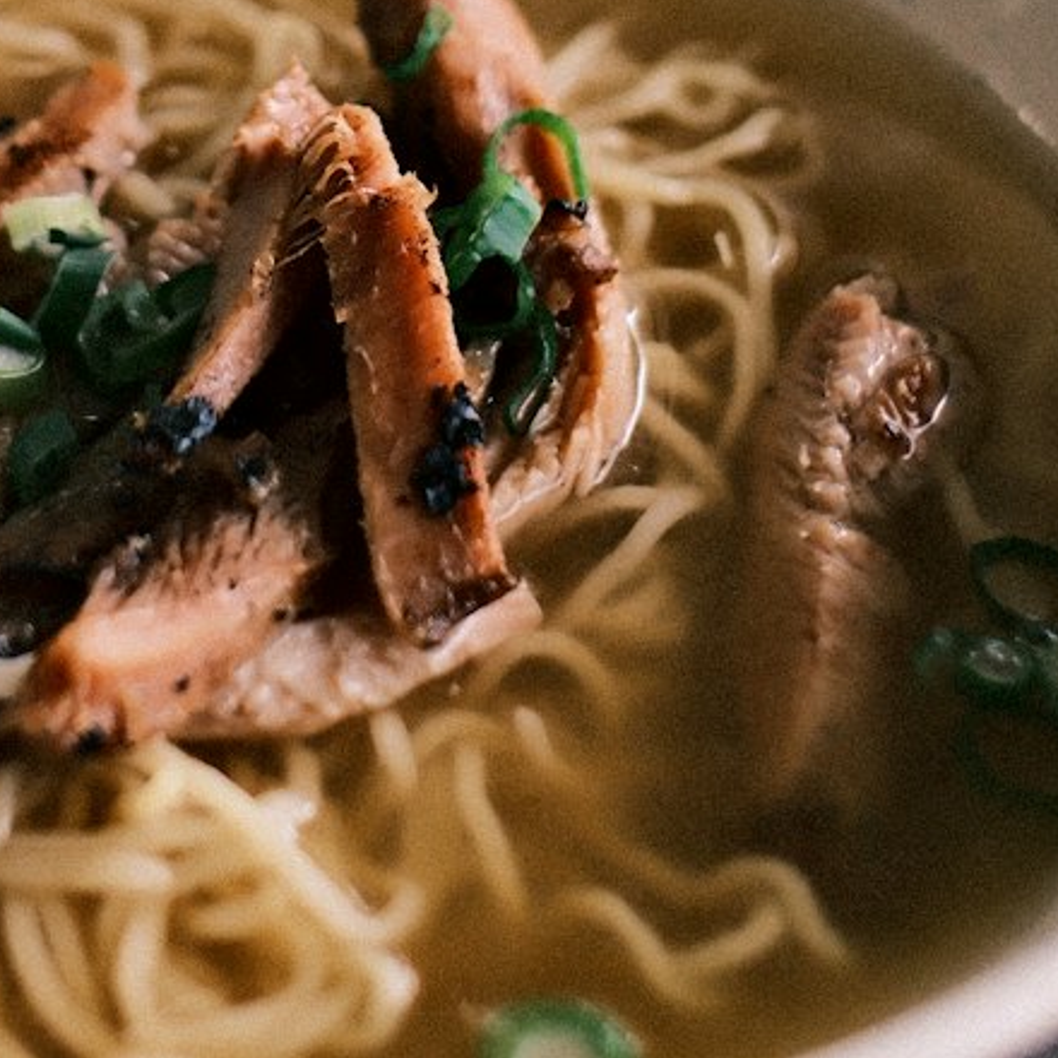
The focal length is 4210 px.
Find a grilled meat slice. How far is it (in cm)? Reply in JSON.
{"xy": [830, 554], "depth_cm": 37.0}
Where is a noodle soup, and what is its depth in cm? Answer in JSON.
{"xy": [369, 816], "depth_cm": 36.0}
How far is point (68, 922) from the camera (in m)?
0.352
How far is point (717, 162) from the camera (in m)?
0.419
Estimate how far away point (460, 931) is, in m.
0.350
